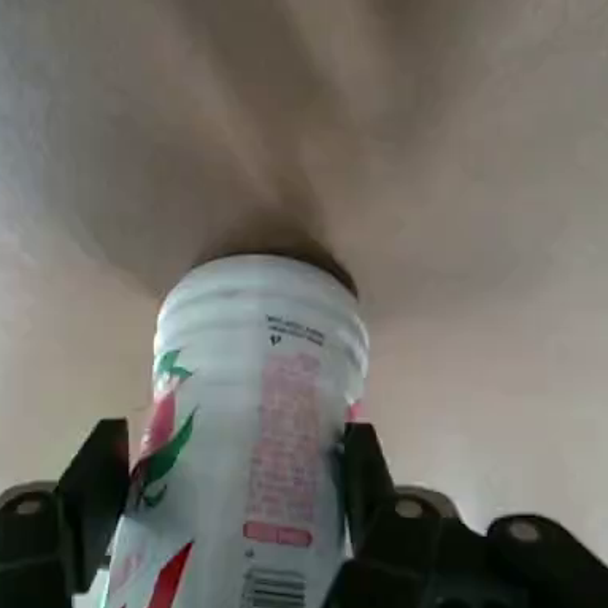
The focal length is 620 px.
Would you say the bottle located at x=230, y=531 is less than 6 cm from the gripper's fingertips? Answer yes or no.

yes

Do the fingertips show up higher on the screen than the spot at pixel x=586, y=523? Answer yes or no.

yes

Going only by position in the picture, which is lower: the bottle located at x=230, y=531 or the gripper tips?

the bottle located at x=230, y=531

